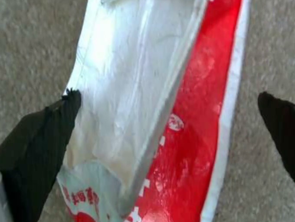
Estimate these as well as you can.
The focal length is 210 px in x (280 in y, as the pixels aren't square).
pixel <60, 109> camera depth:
9.8 centimetres.
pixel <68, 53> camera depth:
12.2 centimetres.
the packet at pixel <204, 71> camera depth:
12.1 centimetres.
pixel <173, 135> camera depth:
11.7 centimetres.
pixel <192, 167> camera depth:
11.8 centimetres.
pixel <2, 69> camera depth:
11.5 centimetres.
